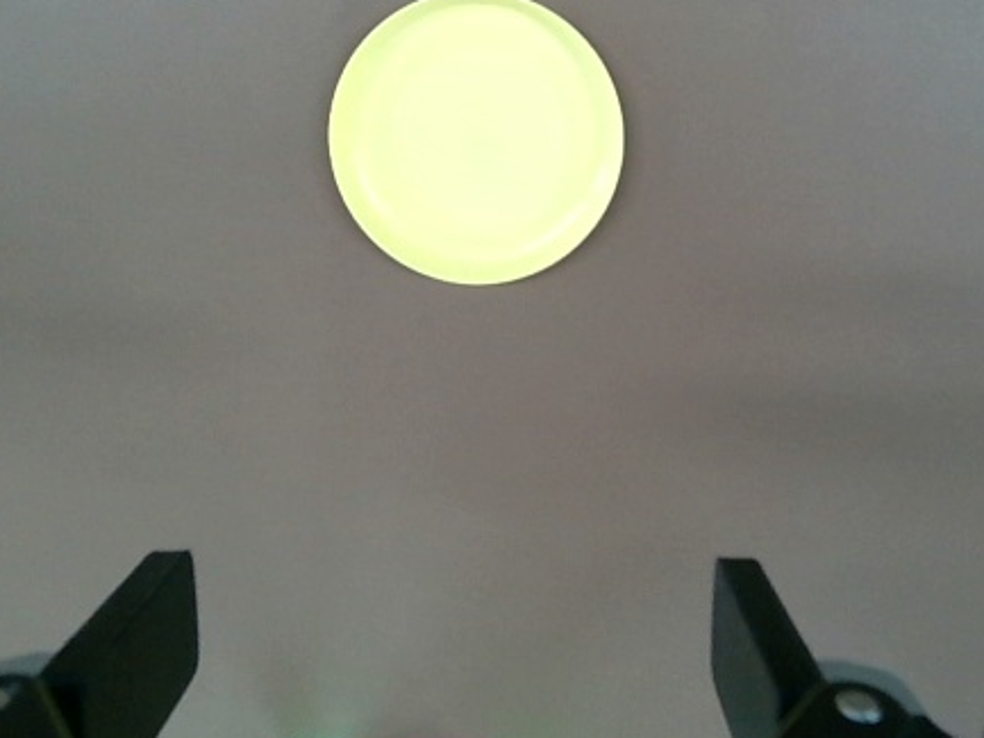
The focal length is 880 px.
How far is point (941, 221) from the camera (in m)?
0.574
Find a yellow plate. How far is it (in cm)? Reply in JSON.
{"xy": [478, 110], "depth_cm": 56.3}
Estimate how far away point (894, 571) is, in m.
0.638
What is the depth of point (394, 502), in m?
0.636
